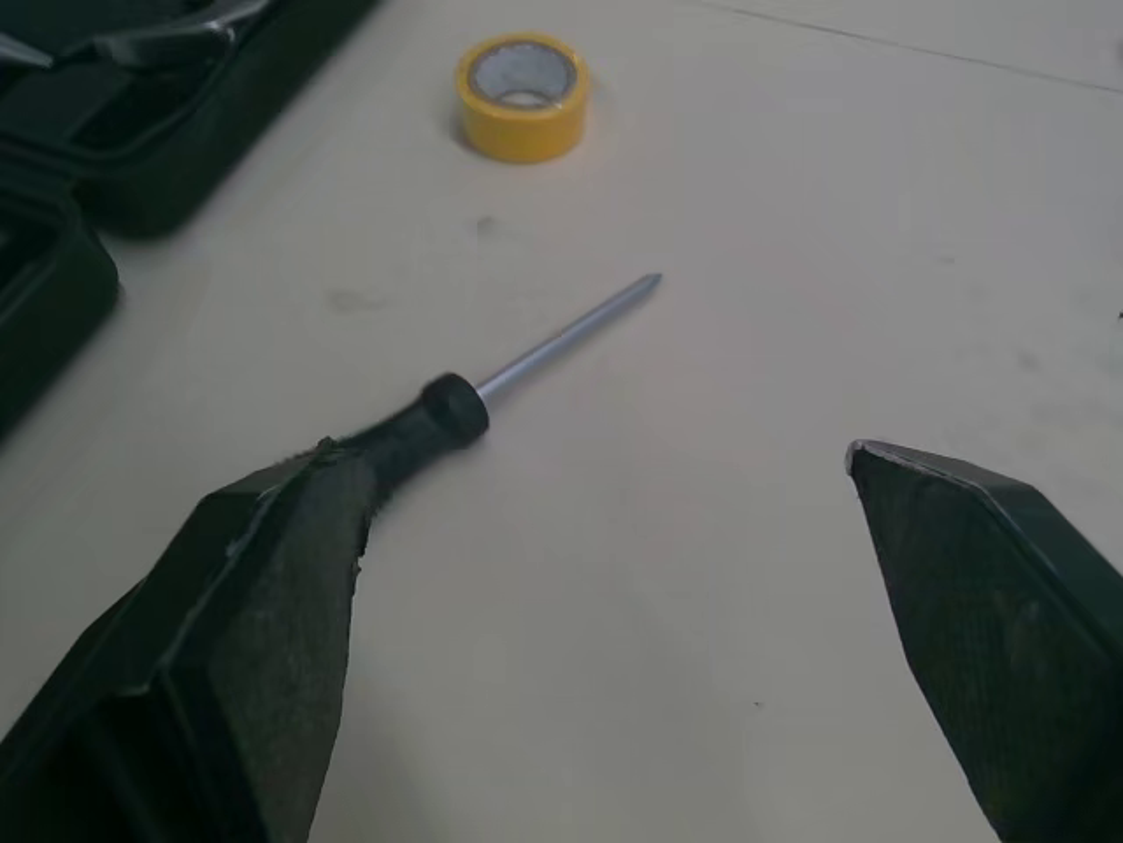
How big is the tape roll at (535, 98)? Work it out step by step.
Actual size ≈ 4.6 cm
Endpoints: (462, 98), (586, 98)
Apparent size = 586 - 462 = 124 px
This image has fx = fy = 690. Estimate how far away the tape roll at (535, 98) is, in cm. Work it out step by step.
Depth = focal length * actual size / apparent size = 690 * 4.6 / 124 = 25.6 cm
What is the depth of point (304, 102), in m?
0.28
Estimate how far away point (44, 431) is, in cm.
20.1
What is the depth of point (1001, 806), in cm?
6.8
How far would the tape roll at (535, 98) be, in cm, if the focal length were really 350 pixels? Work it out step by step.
Depth = focal length * actual size / apparent size = 350 * 4.6 / 124 = 13.0 cm
